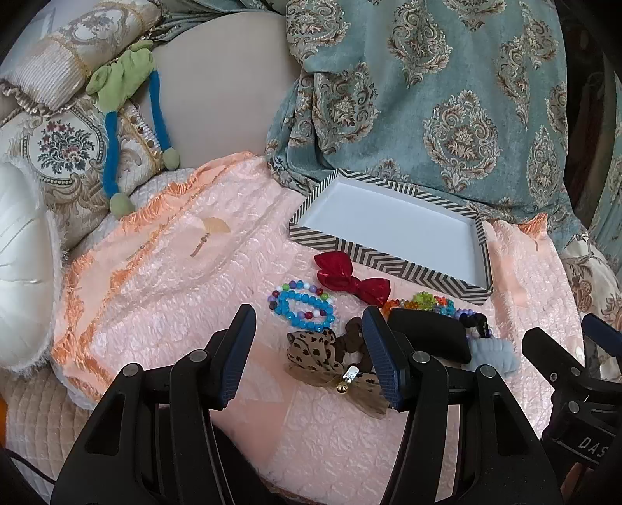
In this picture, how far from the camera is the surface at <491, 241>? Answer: 37.1 cm
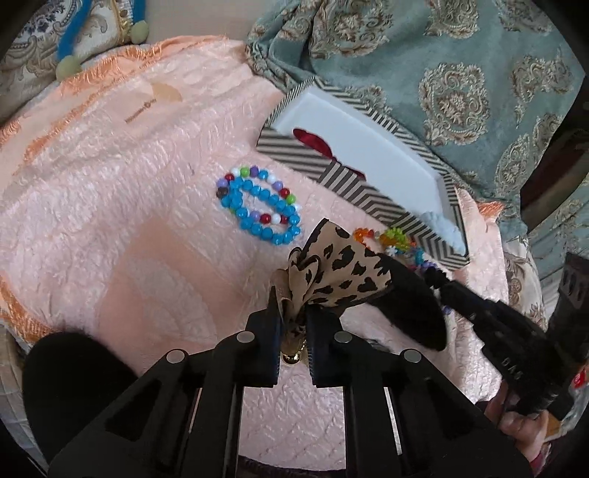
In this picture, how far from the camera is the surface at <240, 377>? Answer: 6.2 cm
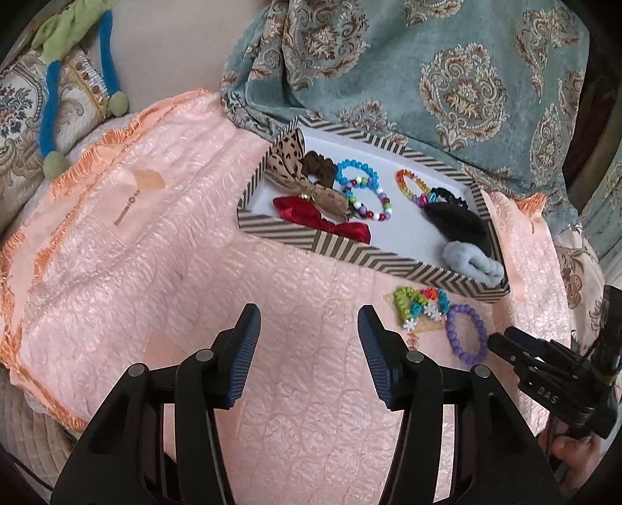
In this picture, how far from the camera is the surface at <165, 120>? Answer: 33.4 cm
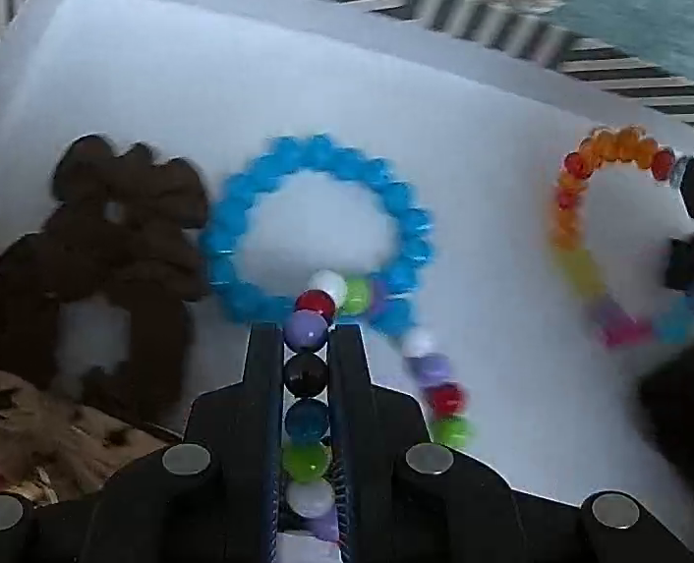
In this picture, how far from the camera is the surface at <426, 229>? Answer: 17.5 cm
